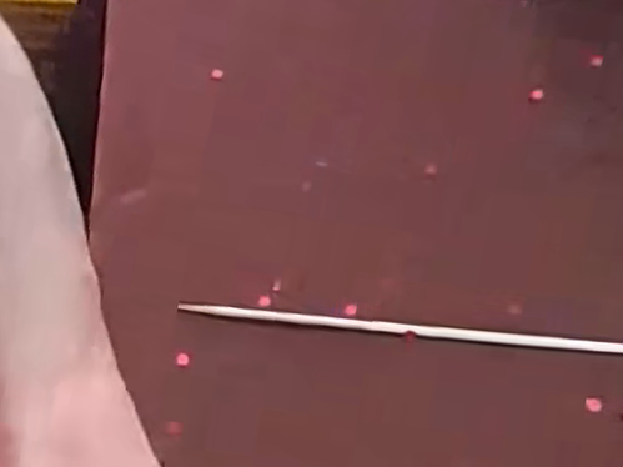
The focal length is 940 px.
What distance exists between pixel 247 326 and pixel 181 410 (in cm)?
4.4

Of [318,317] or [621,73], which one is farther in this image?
[621,73]

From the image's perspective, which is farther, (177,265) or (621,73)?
(621,73)

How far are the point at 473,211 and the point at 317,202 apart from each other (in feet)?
0.227

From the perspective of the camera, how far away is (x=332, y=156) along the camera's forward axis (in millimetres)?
431

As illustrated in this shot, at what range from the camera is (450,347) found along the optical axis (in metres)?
0.381

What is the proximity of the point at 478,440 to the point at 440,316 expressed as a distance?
54mm

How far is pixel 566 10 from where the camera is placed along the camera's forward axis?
18.45 inches

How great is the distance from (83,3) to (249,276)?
325 mm

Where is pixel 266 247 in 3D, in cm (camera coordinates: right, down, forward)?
(-1.9, 0.7, 40.8)

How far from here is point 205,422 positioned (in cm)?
37.3

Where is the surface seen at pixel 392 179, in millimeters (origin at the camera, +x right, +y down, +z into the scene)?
(37, -23, 426)

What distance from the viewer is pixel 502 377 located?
37.5cm

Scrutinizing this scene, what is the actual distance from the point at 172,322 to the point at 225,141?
9.4cm

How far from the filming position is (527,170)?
16.78 inches

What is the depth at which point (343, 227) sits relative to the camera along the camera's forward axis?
0.414m

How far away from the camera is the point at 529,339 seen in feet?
1.241

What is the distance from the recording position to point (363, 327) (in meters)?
0.386

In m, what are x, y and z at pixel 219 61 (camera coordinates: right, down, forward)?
(-0.043, -0.080, 0.462)

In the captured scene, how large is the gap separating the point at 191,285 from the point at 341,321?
0.065m

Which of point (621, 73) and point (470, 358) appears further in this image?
point (621, 73)
